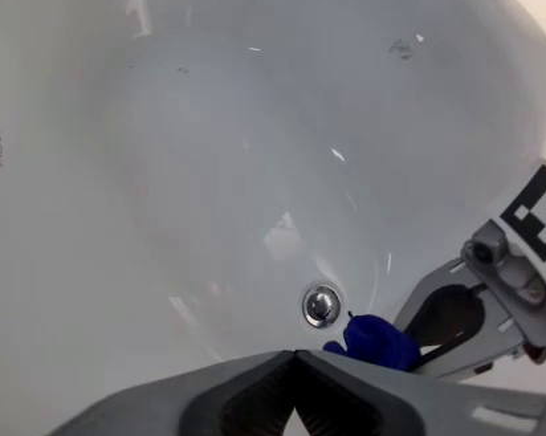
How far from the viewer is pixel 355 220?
13.73 inches

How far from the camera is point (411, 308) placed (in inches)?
5.46

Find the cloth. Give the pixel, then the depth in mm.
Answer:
(378, 342), 115 mm

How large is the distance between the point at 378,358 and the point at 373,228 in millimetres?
275

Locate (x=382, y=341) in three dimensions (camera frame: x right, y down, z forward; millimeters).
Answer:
(79, 88, 113)

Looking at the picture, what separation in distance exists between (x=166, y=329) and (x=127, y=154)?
274 mm

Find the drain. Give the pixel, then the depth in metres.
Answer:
[322, 306], 0.288 metres

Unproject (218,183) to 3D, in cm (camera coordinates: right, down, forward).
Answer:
(-8.6, -5.5, 31.7)

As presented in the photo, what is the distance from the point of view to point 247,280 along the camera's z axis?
27.6 cm

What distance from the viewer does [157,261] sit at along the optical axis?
0.254m

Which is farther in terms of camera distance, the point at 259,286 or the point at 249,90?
the point at 249,90

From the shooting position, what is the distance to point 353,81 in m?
0.340

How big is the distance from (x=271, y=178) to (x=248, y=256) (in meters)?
0.137

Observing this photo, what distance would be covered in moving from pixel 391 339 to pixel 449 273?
3.35 inches

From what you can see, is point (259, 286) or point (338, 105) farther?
point (338, 105)

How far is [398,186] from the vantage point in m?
0.324

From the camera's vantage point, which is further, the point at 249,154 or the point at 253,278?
the point at 249,154

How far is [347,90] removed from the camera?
1.151ft

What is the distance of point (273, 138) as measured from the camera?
0.368m
